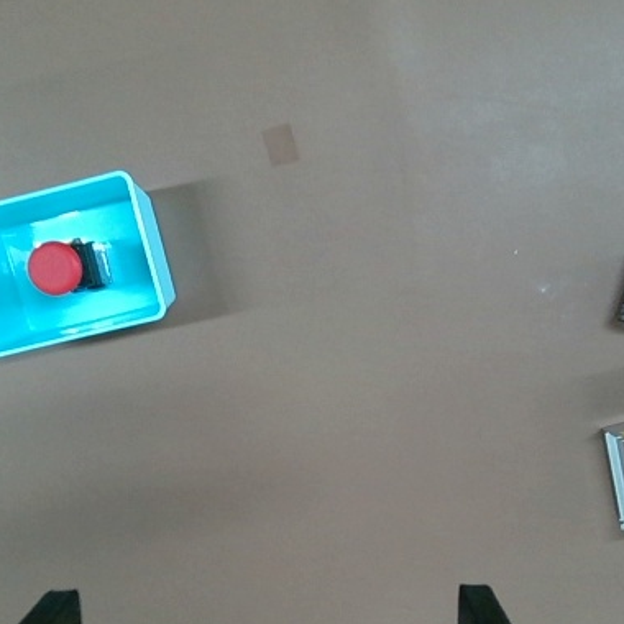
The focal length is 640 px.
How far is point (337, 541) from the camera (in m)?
0.57
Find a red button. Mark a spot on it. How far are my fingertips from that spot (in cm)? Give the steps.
Where the fingertips would meet: at (273, 602), depth ~ 16.4 cm
Red button: at (55, 265), depth ~ 45.1 cm
Forward = object depth - fingertip depth = 45.1 - 16.4 = 28.7 cm
Right of the fingertips ~ -17.4 cm
Down from the fingertips ~ -13.1 cm
Distance = sqrt(forward**2 + right**2 + down**2) = sqrt(28.7**2 + (-17.4)**2 + (-13.1)**2) = 36.0 cm
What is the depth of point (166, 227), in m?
0.53
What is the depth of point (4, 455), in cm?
55.8
